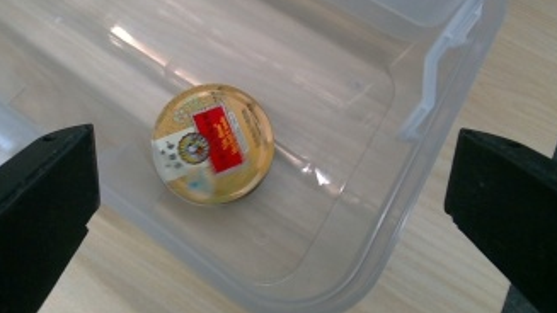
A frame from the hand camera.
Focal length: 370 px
Hey, can you tell me if the round golden candy tin @ (213, 143) is narrower than 10 centimetres? Yes or no?

Yes.

Which is it in the photo: is the red label to the left or to the right of the box @ (329, 7)?

left

As the image shows it, is the box @ (329, 7) left or right of the round golden candy tin @ (213, 143)?

right

In the image, to move the round golden candy tin @ (213, 143) to the box @ (329, 7), is the direction down or up?

up

in the photo, does the box @ (329, 7) have to go down or up to get to the red label?

down

